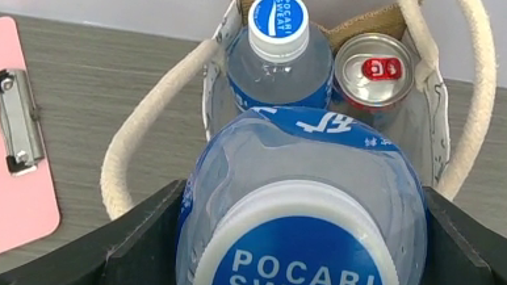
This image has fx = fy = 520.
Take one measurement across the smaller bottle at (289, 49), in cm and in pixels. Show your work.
Actual size ≈ 5.7 cm
Endpoints: (228, 52), (330, 48)
Size in the image = √((330 − 228)² + (52 − 48)²) = 102 px
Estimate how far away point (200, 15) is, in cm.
43.9
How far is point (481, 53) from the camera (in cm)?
22.7
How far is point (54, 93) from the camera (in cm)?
45.4
